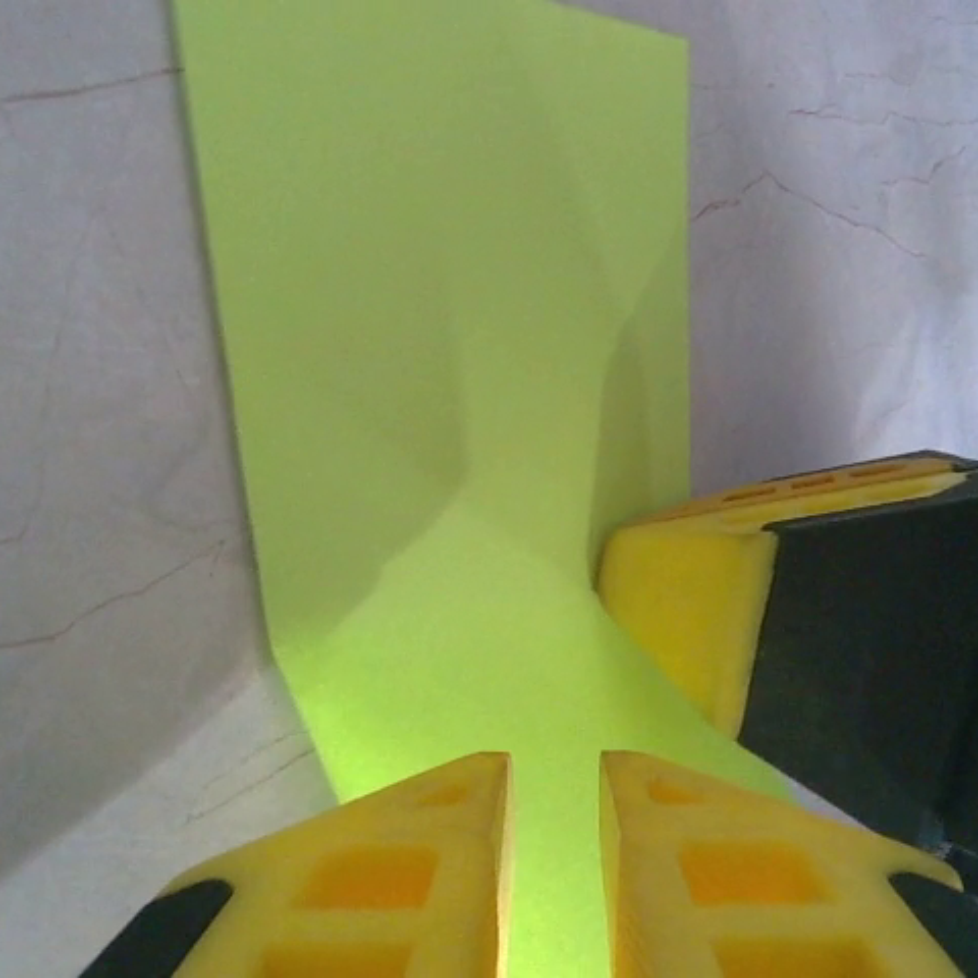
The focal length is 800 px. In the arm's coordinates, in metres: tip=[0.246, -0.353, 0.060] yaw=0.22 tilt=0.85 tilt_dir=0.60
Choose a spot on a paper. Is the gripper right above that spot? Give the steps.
Paper: pixel (449, 347)
Going straight down, the gripper lands at: (361, 697)
Error right in the image: about 0.017 m
Error up in the image: about 0.052 m
Image right, in the arm's axes = (cos(yaw), sin(yaw)) = (cos(0.22), sin(0.22)) = (0.976, 0.218)
Image up, in the arm's axes = (-sin(yaw), cos(yaw)) = (-0.218, 0.976)
Move = error right * image right + error up * image up = 0.017 * (0.976, 0.218) + 0.052 * (-0.218, 0.976) = (0.005, 0.054) m
New position = tip + move = (0.246, -0.353) + (0.005, 0.054) = (0.251, -0.299) m
Distance to move = sqrt(0.005^2 + 0.054^2) = 0.054 m
Lined up (within 0.02 m)? 0.054 >= 0.02, so no
